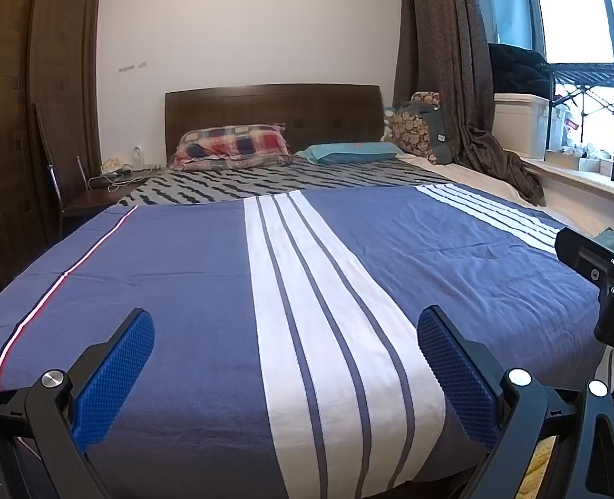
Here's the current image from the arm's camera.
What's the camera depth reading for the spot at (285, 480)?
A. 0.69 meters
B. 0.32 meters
B
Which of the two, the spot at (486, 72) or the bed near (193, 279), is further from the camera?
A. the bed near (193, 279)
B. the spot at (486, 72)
B
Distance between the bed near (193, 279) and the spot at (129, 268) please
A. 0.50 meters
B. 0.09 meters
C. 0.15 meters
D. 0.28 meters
C
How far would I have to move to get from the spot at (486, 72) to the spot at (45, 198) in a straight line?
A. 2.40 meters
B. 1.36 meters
A
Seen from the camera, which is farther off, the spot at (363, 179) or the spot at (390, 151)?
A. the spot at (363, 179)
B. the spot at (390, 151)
B
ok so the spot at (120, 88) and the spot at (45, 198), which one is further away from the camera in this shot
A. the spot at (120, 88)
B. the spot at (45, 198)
A
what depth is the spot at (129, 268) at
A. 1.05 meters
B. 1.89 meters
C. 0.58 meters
C
